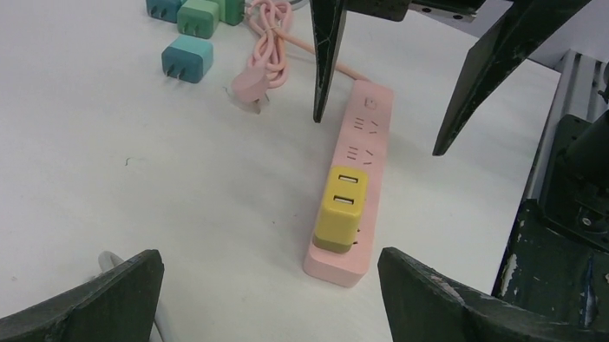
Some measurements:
Judging by the camera image, is 'the gripper is not to the left of the pink power strip' true or false?
Answer: false
Coming at the pink power strip from the side nearest the gripper: is that from the left or right in the image?
Answer: left
If both were the same real size, which would look smaller in the photo: the plug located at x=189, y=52 or the pink power strip?
Answer: the plug
Suppose we store range-from-camera for the plug and the pink power strip. Which gets the maximum of the two ranges, the pink power strip or the plug?
Answer: the plug
